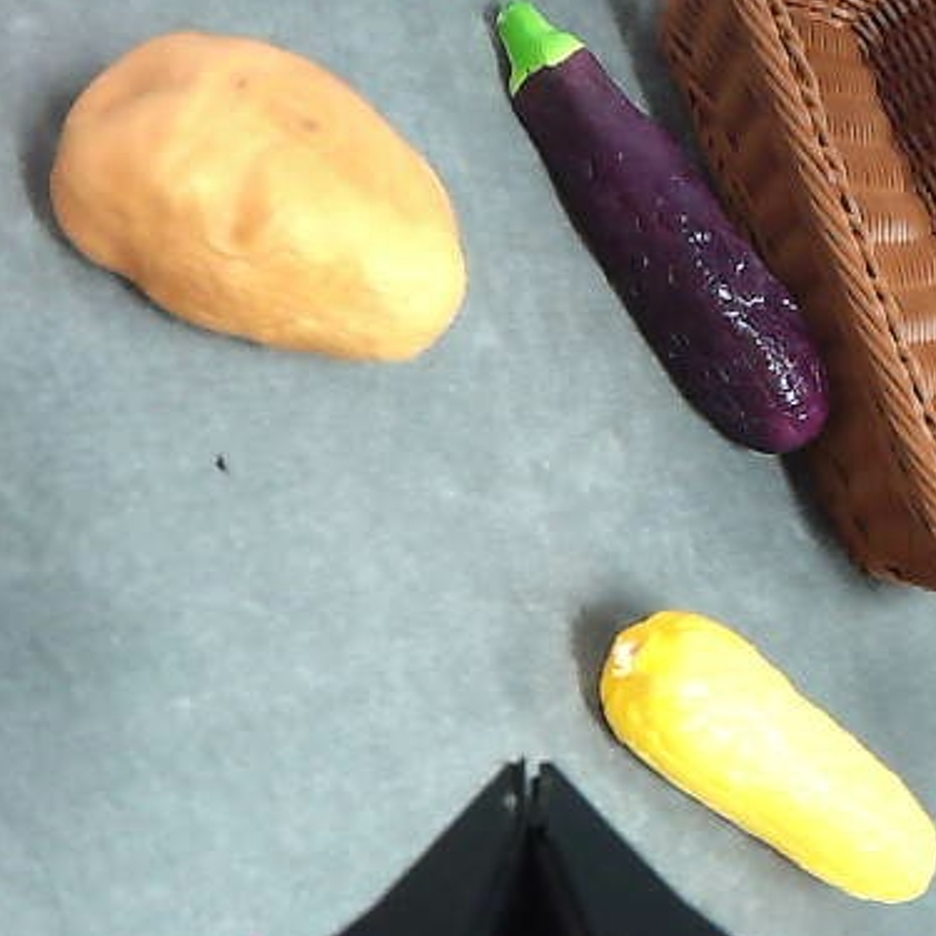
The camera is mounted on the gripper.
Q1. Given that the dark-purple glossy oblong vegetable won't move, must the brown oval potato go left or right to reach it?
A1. right

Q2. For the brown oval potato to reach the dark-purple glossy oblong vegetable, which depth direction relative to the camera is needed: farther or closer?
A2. farther

